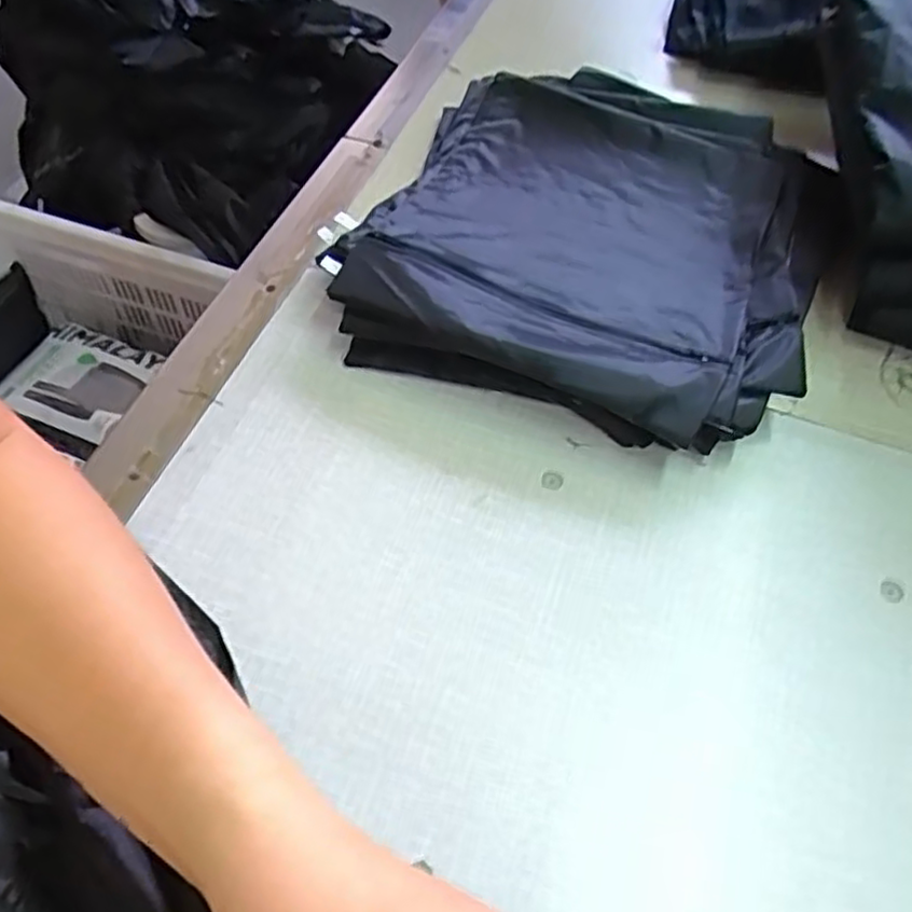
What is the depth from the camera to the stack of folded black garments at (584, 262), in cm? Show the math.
Edges: (329, 248), (807, 379)
Actual span across the view ≈ 39.6 cm
Span in the image = √((807 − 329)² + (379 − 248)²) = 496 px
Focal length ≈ 740 px
Distance = focal length × actual span ÷ span in the image = 740 × 39.6 ÷ 496 = 59.1 cm
